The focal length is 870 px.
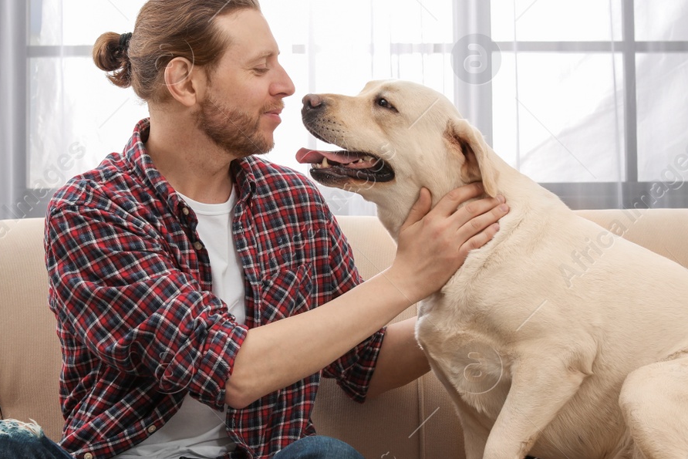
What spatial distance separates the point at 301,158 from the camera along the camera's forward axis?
1.59 metres

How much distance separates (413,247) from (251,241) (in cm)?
33

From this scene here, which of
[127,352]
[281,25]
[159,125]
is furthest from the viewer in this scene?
[281,25]

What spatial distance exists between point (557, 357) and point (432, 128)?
1.53ft

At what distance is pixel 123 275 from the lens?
1.45 m

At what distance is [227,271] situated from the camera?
66.0 inches

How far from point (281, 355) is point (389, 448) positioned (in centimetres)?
67

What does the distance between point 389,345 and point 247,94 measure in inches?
23.4

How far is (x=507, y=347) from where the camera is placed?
1567 mm

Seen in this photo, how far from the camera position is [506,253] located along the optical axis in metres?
1.58

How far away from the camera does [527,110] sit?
2.84 metres

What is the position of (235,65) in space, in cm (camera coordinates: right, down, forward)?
(-21, -32, 167)

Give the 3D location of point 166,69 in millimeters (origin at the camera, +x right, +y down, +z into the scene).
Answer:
(-344, -309, 1678)

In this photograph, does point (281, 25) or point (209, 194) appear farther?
point (281, 25)

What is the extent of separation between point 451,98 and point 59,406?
1.53 metres

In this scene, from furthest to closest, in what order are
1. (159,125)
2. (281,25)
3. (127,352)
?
1. (281,25)
2. (159,125)
3. (127,352)

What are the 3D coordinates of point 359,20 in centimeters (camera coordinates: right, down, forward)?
(5, -67, 279)

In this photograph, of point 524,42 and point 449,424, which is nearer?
point 449,424

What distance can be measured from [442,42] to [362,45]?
0.26 m

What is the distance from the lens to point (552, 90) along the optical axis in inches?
113

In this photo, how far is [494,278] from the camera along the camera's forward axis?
1.56 m

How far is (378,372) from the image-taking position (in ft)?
6.07

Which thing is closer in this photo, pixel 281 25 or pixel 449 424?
pixel 449 424
